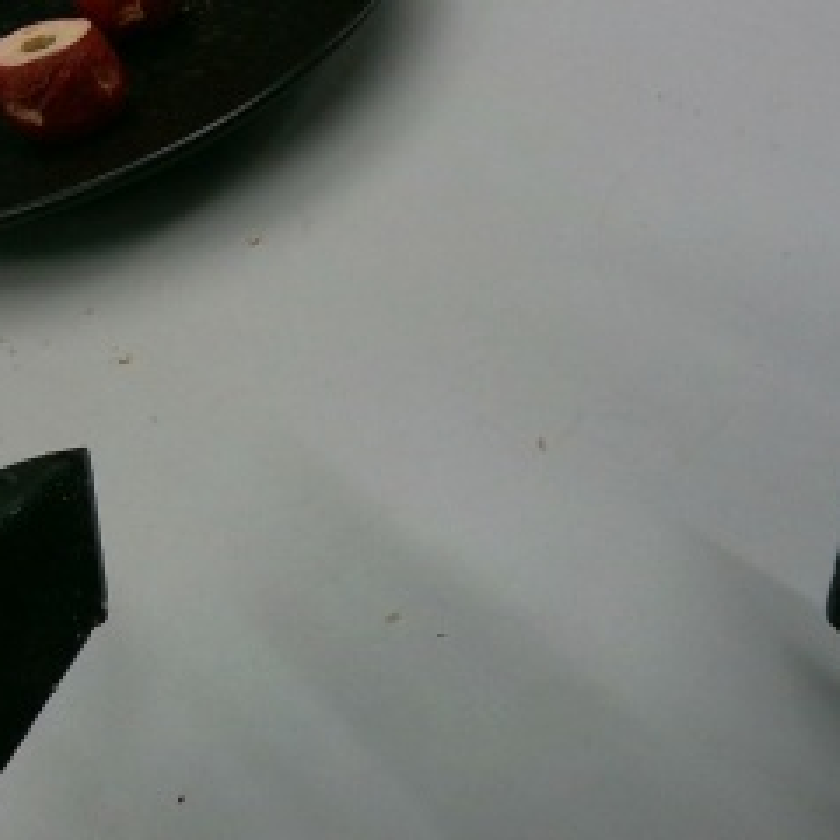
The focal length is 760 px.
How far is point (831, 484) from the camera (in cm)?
11.8
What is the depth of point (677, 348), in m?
0.136
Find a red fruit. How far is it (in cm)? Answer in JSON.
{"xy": [54, 68], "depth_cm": 17.0}
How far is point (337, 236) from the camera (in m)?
0.167
